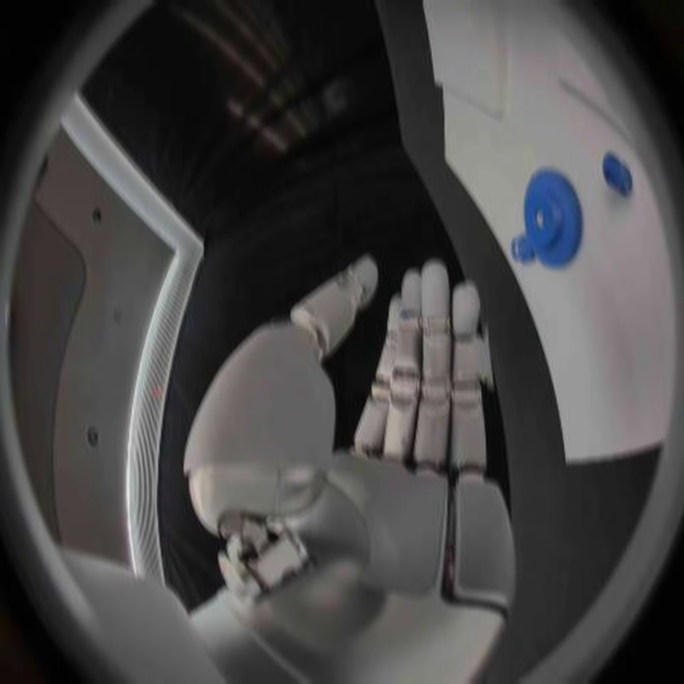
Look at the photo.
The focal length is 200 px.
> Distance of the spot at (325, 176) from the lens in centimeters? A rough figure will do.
104 cm.
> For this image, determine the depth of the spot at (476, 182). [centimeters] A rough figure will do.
17 cm.
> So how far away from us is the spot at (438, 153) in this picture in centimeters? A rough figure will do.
25 cm.
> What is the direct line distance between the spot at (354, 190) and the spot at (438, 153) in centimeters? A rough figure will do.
78 cm.
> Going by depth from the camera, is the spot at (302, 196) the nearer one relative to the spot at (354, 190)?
No.
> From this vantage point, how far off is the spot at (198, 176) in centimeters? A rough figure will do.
100 cm.
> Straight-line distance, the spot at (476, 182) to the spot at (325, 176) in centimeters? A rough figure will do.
113 cm.
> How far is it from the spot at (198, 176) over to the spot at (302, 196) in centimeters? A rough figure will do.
88 cm.
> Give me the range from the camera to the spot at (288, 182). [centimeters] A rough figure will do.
113 cm.
